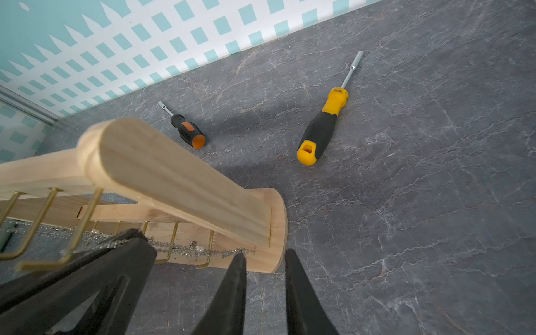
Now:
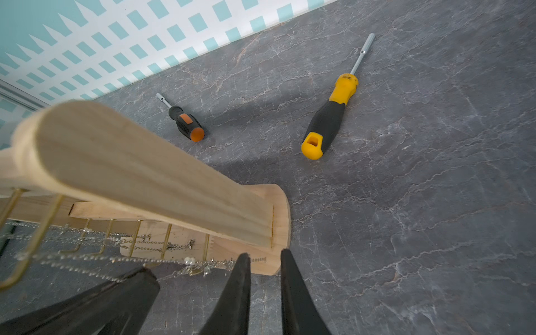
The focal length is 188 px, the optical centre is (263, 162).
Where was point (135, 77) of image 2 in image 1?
[136, 85]
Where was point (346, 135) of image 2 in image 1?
[338, 143]
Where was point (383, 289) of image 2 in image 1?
[371, 283]
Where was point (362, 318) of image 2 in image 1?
[352, 310]
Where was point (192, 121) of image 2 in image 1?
[193, 128]
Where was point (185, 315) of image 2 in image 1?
[187, 313]
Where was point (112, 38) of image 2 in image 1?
[116, 48]
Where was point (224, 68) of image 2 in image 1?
[224, 79]
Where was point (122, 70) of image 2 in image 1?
[124, 78]
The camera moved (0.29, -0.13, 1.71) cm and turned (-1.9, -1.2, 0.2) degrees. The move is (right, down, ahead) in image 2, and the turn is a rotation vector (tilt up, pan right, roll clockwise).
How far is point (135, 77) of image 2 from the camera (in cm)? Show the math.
Match in image 1: (136, 85)
Lens distortion: small, but non-square pixels can throw off triangulation
Depth: about 53.8 cm
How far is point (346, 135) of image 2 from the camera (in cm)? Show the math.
Match in image 1: (338, 143)
Lens distortion: small
Without the rotation = (338, 143) rotated by (1.9, 1.2, -0.2) degrees = (343, 136)
Parallax in x = 343 - 346 = -3 px, too small to triangulate
Depth: about 22.8 cm
